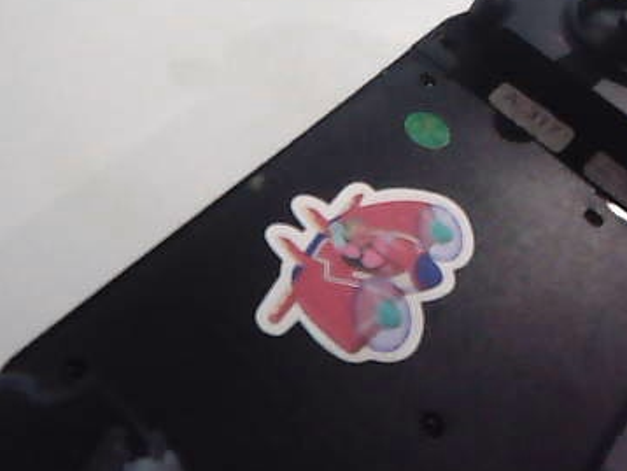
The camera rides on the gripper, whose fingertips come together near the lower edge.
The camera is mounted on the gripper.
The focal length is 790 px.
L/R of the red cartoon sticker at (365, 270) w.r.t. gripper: right
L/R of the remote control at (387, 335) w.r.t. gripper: right
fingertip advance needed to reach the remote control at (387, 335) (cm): 4.6
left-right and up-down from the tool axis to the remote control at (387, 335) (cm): 4.1 right / 2.2 down
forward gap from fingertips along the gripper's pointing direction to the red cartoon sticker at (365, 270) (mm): 57
